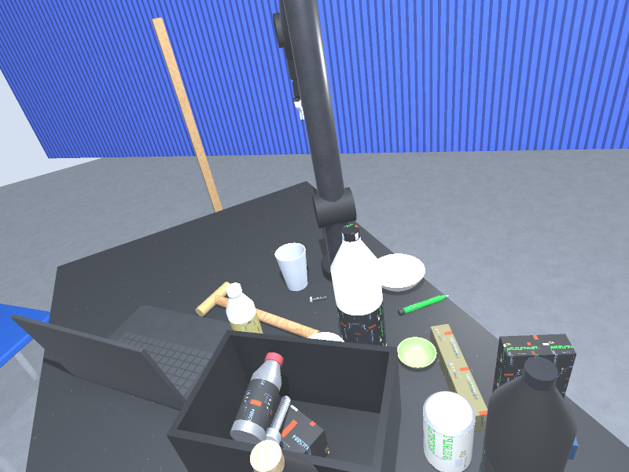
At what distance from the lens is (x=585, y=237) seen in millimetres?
2155

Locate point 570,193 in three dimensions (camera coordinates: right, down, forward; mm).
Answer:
(1570, -263, 2526)

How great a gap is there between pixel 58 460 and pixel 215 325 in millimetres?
381

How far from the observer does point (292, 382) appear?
756 mm

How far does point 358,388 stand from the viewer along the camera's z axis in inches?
28.08

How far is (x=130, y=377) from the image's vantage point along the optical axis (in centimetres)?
78.1

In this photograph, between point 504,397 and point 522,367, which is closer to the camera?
point 504,397

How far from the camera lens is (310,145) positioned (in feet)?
3.017

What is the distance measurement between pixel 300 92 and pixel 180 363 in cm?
63.8

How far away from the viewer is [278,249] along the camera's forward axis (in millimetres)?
1044

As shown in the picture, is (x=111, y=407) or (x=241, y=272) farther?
(x=241, y=272)

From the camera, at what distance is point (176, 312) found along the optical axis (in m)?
1.044

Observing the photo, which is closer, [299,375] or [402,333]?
[299,375]

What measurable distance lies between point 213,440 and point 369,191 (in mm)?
2511

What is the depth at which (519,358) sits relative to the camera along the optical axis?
0.606 metres

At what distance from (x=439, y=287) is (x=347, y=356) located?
4.744 feet

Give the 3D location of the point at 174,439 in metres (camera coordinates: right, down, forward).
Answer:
(-0.196, 0.286, 0.579)
